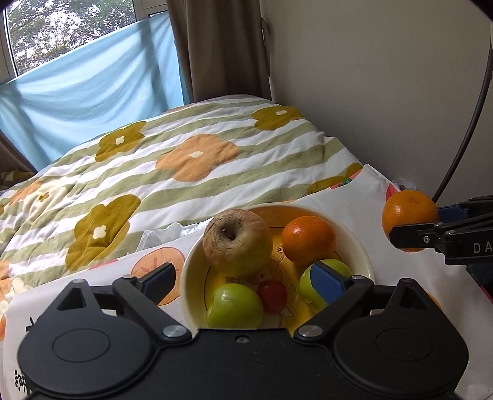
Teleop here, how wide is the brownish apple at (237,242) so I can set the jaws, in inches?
2.8 in

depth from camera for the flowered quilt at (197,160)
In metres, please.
0.751 m

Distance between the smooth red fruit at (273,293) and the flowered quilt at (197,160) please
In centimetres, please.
62.4 cm

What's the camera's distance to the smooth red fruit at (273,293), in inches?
8.3 in

